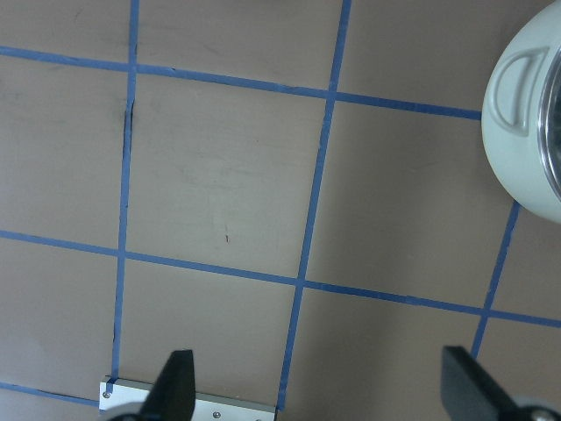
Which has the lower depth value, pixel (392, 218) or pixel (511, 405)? The nearer one is pixel (511, 405).
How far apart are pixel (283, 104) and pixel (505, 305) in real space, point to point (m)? Straight line: 0.373 m.
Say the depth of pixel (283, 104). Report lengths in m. Depth: 0.475 m.
